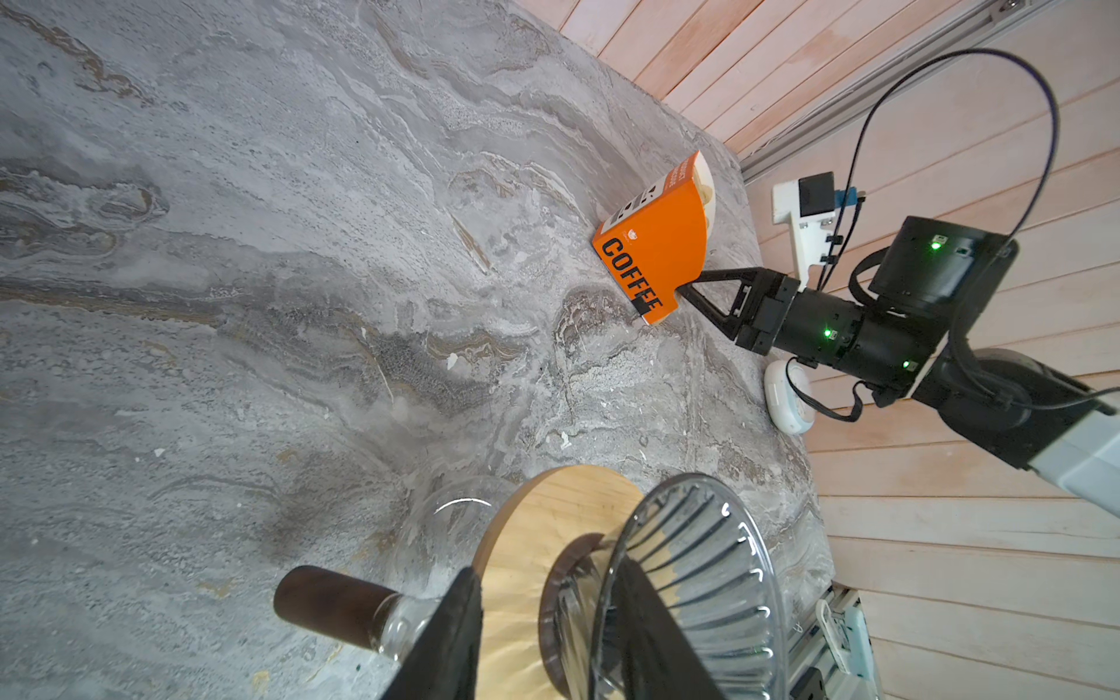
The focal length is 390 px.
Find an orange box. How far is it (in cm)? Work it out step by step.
Position in the image: (651, 241)
Opposite edges: (616, 281), (713, 211)
Size in pixels = sqrt((713 - 616)**2 + (281 - 211)**2) = 120 px
Actual size ~ 11.3 cm
Distance = focal length * actual size / size in pixels = 390 * 11.3 / 120 = 36.7 cm
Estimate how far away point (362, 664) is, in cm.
22.1
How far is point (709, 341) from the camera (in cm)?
53.2
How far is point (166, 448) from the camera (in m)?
0.190
